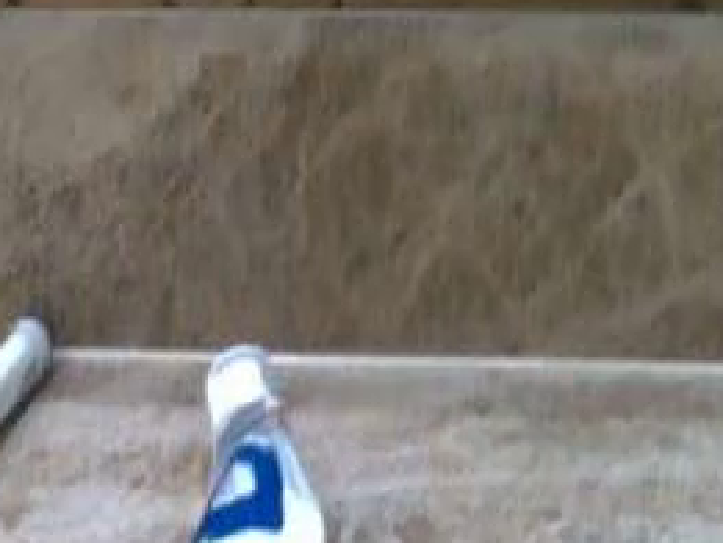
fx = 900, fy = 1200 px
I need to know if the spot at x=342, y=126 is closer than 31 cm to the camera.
No

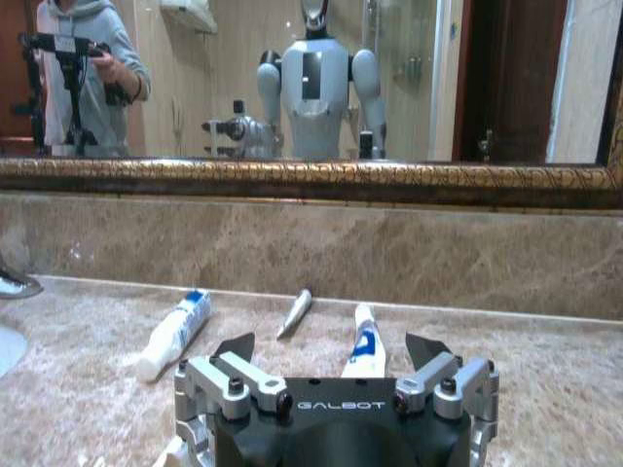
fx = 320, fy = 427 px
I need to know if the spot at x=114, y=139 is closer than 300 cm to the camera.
Yes

